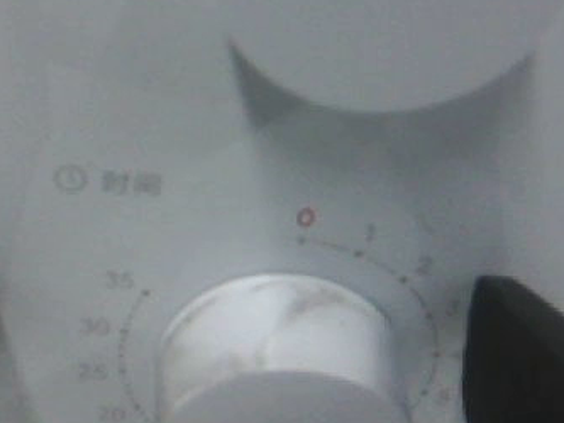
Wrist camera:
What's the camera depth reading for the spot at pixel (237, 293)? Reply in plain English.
Approximately 0.118 metres.
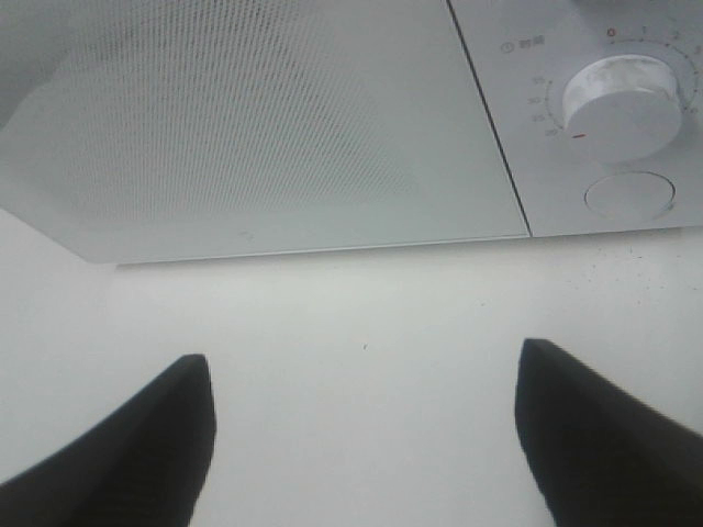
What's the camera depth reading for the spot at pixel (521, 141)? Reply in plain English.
Approximately 0.215 metres.
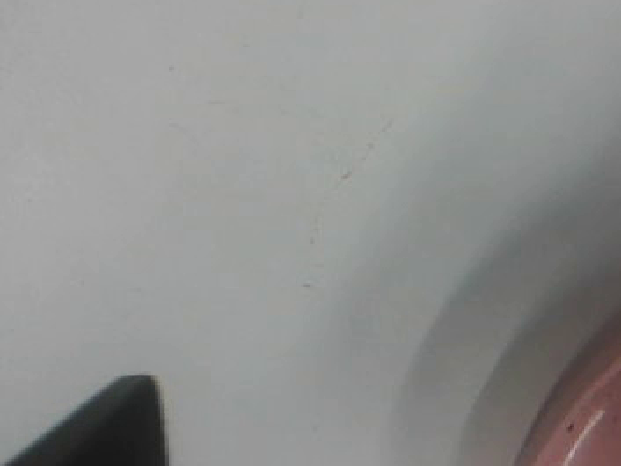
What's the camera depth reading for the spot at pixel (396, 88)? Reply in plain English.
Approximately 0.245 metres.
